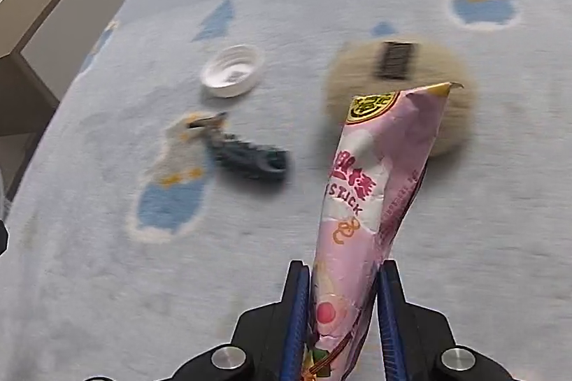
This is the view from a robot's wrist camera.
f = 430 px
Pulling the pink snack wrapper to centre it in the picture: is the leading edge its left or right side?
left
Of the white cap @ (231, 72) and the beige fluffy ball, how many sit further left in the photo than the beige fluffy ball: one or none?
one
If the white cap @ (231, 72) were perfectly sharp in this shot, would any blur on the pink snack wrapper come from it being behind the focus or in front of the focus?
in front of the focus
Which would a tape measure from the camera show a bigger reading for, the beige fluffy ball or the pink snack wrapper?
the beige fluffy ball
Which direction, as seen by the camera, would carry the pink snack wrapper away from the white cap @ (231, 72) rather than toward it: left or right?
right
